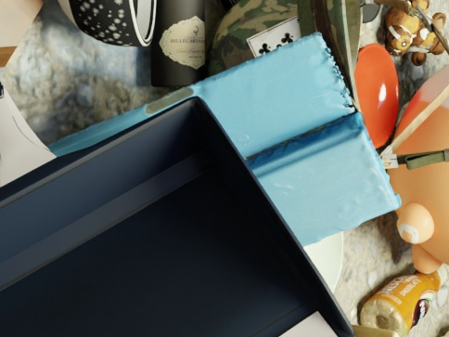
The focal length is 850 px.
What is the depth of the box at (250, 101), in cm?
64.3
